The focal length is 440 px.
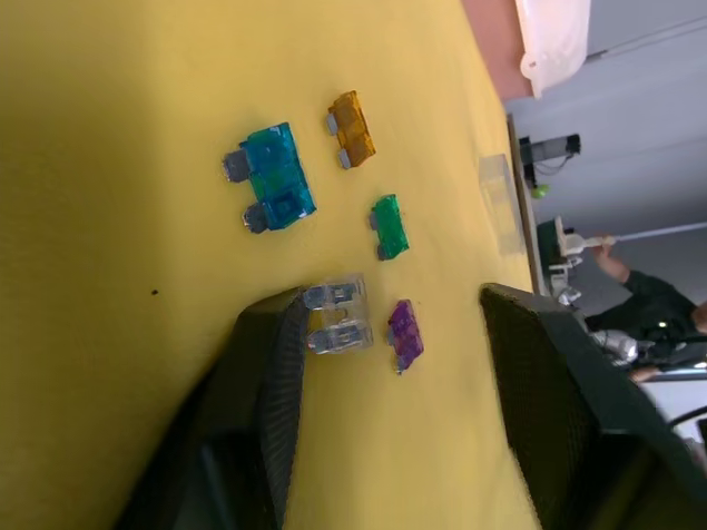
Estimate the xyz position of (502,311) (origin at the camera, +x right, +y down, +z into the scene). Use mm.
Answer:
(30, 9, 87)

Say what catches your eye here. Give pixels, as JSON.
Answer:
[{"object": "clear fuse", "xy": [335, 330]}]

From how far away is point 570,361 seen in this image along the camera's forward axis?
61mm

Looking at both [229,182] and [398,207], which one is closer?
[229,182]

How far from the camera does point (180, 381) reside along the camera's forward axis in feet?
0.20

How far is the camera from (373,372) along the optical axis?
0.12 metres

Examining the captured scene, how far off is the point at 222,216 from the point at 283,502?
47 millimetres

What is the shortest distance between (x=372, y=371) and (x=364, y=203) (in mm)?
49

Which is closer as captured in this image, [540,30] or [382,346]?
[382,346]

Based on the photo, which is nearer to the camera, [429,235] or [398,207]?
[398,207]

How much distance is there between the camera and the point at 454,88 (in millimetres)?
302

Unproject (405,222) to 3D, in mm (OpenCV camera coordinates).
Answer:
(19, -16, 162)

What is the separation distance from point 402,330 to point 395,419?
0.03m

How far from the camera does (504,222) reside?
365mm

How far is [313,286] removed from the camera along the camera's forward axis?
0.10m

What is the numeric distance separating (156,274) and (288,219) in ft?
0.10

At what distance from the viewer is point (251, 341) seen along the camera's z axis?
0.215 ft

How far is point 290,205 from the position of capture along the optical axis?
87mm
